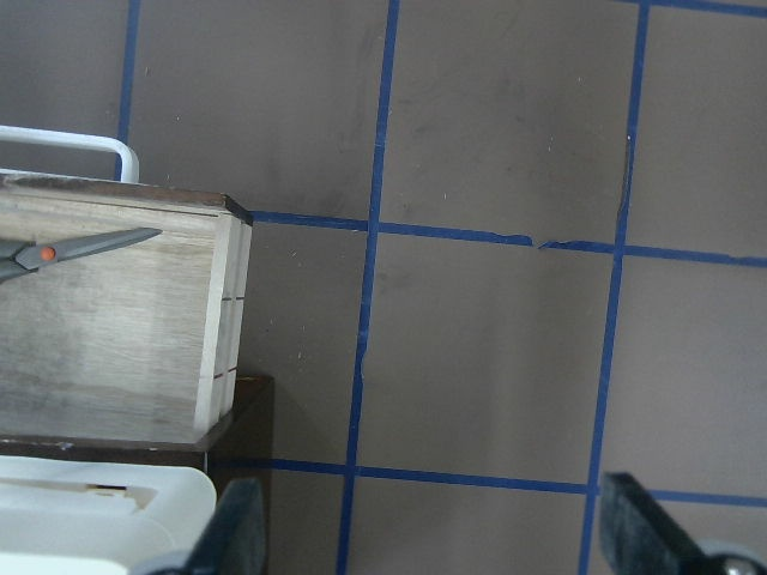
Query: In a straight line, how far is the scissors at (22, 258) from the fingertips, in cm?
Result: 37.8 centimetres
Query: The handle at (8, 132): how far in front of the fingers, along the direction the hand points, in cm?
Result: 23.1 centimetres
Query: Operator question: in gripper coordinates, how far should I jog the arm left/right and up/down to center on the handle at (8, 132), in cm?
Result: 27.1 centimetres to the left / 14.1 centimetres up
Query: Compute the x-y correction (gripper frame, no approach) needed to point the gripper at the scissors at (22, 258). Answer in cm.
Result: 27.9 centimetres to the left / 5.5 centimetres up
